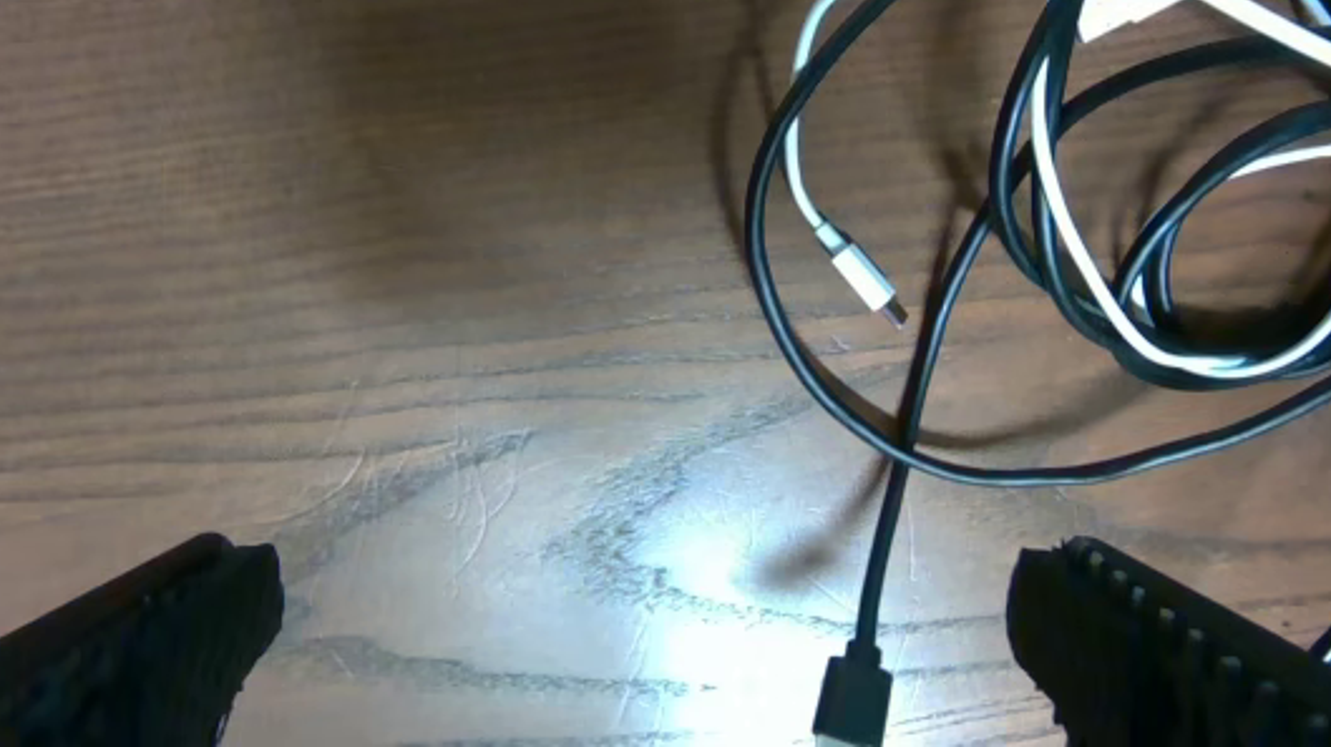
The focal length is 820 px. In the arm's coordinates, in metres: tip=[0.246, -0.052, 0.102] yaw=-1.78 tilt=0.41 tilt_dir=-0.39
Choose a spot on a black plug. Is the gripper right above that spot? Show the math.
Black plug: at (854, 700)
Going straight down, the gripper lands at: (609, 403)
Error right in the image ≈ 0.060 m
Error up in the image ≈ -0.070 m
Image right, in the arm's axes = (cos(yaw), sin(yaw)) = (cos(-1.78), sin(-1.78)) = (-0.208, -0.978)
Image up, in the arm's axes = (-sin(yaw), cos(yaw)) = (0.978, -0.208)
Move = error right × image right + error up × image up = 0.060 × (-0.208, -0.978) + (-0.070) × (0.978, -0.208) = (-0.081, -0.044) m
Target = tip + move = (0.246, -0.052) + (-0.081, -0.044) = (0.165, -0.096) m
Distance to move = √((-0.081)² + (-0.044)²) = 0.092 m
Lined up (within 0.02 m)? 0.092 ≥ 0.02, so no
